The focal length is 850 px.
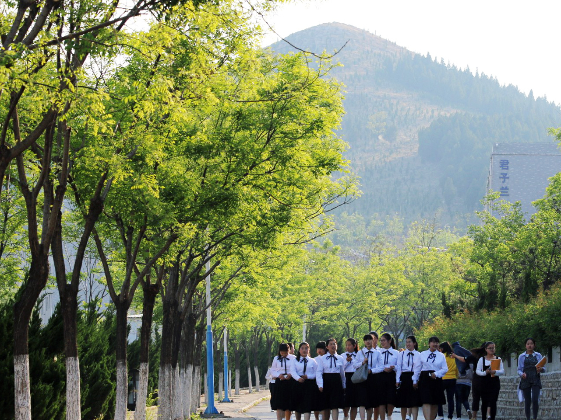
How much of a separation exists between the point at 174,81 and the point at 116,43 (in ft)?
6.02

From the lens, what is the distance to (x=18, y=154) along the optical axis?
11.8 metres

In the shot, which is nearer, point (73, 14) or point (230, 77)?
point (73, 14)

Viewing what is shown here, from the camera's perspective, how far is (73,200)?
18806 mm

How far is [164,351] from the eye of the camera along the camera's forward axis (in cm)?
2094

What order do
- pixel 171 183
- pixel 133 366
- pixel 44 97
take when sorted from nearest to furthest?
pixel 44 97
pixel 171 183
pixel 133 366

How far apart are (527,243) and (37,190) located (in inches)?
1219

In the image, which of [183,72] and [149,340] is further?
[149,340]

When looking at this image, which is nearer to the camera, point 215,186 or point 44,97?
point 44,97

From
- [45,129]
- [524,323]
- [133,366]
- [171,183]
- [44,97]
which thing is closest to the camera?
[44,97]

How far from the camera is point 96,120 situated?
1186 centimetres

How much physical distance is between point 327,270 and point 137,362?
1066 inches

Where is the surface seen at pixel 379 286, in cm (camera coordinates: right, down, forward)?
(831, 644, 7178)

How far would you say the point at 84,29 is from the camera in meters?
12.2

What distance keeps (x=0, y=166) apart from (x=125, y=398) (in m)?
5.99

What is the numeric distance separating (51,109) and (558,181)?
102 feet

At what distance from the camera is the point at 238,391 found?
58.8m

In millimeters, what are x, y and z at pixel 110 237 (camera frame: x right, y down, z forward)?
(-3938, 629, 19777)

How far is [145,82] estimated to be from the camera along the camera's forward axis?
13.3 m

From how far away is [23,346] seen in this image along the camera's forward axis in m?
12.8

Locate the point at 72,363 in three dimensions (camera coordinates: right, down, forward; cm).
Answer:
(-356, 263, 1457)

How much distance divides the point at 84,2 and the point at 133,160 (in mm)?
2942

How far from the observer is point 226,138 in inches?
664
